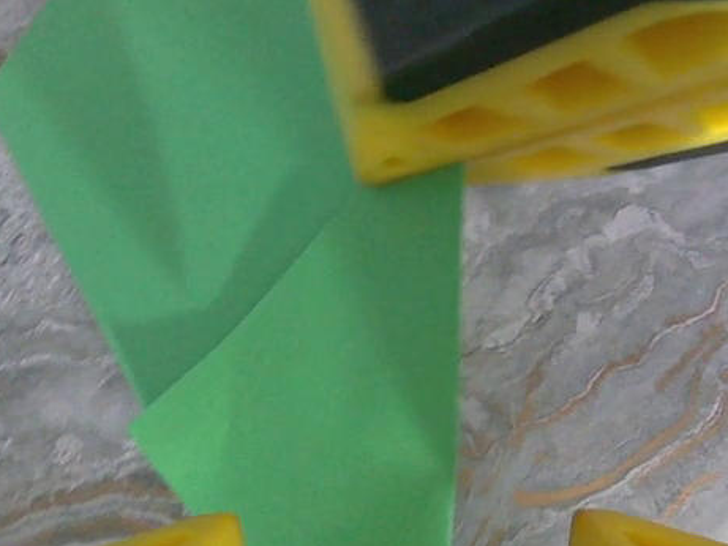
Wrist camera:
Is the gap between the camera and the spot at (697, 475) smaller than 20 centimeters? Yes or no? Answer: yes
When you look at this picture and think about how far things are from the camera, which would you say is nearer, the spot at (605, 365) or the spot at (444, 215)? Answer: the spot at (444, 215)
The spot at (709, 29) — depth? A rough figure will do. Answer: 4 centimeters
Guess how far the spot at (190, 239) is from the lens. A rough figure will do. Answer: 13 centimeters
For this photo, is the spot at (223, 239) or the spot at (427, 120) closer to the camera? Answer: the spot at (427, 120)
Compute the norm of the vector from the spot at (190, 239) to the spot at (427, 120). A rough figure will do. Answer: 8 centimeters
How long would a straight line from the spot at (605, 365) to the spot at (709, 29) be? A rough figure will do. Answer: 10 centimeters
